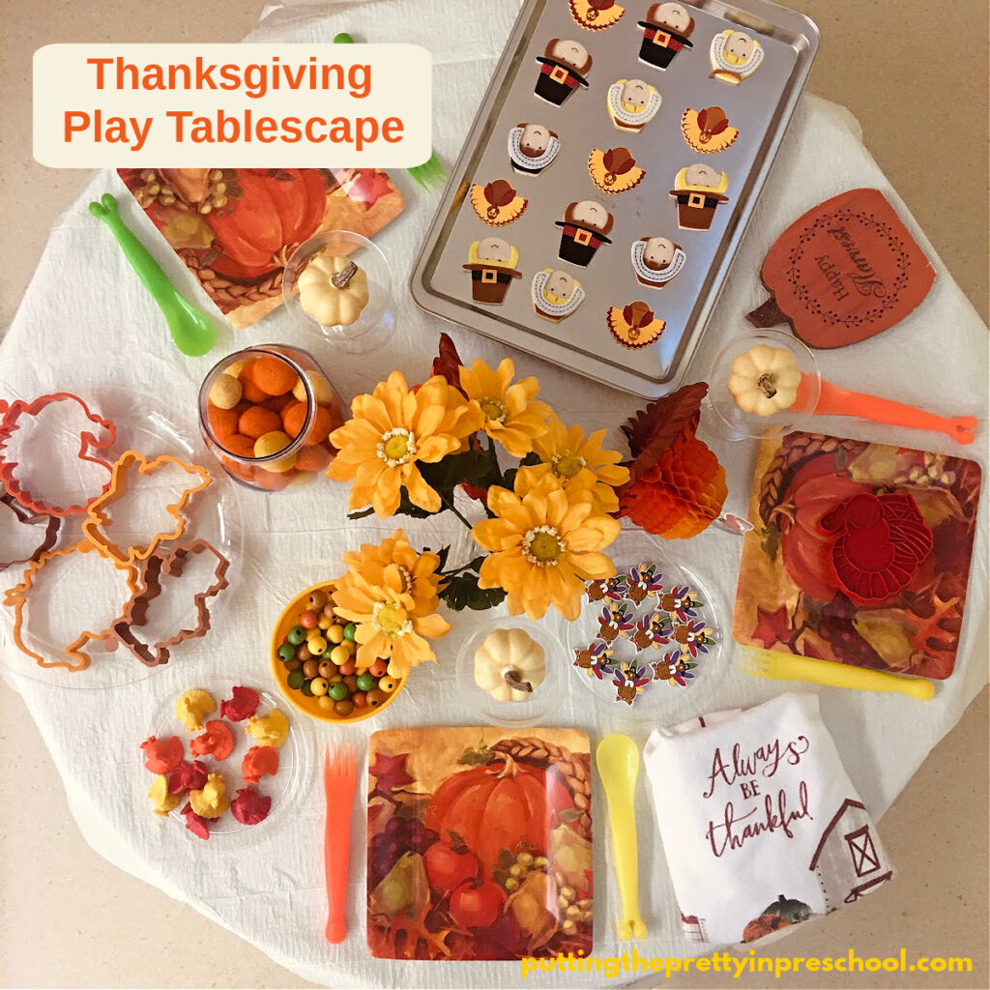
The yellow plastic fork near 832,673 length in millimetres?
=> 152
The orange plastic fork near 336,836 length in millimetres?
=> 152
The orange plastic spoon near 880,411 length in millimetres?
=> 138
The yellow plastic spoon near 623,826 length in millimetres?
=> 156
How much is the width of the autumn pumpkin napkin in millimetres?
=> 152
